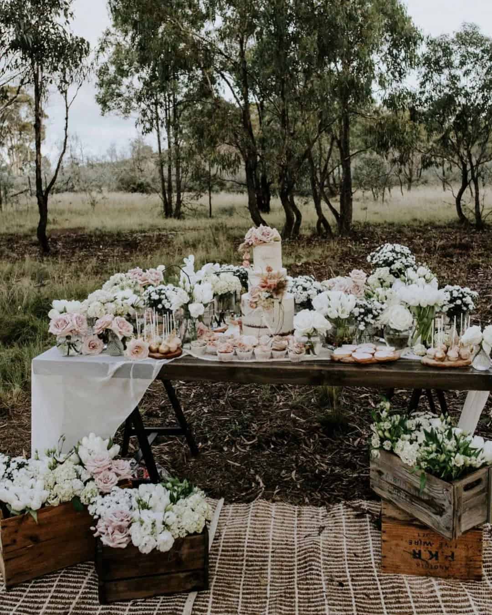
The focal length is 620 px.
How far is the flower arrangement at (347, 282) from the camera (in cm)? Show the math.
Edges: (321, 282), (365, 289)
Actual size ≈ 23.2 cm
Apparent size = √((365 − 321)² + (289 − 282)²) = 45 px
Depth = focal length × actual size ÷ apparent size = 620 × 23.2 ÷ 45 = 319.6 cm
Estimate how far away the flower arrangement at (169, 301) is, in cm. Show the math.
Edges: (144, 303), (188, 295)
Actual size ≈ 21.4 cm
Apparent size = √((188 − 144)² + (303 − 295)²) = 45 px
Depth = focal length × actual size ÷ apparent size = 620 × 21.4 ÷ 45 = 294.8 cm
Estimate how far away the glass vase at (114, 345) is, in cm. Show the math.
Edges: (112, 331), (112, 356)
Actual size ≈ 11.5 cm
Apparent size = 356 − 331 = 25 px
Depth = focal length × actual size ÷ apparent size = 620 × 11.5 ÷ 25 = 285.2 cm
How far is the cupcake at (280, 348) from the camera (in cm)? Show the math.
Edges: (279, 335), (279, 359)
Actual size ≈ 10.8 cm
Apparent size = 359 − 335 = 24 px
Depth = focal length × actual size ÷ apparent size = 620 × 10.8 ÷ 24 = 279.0 cm
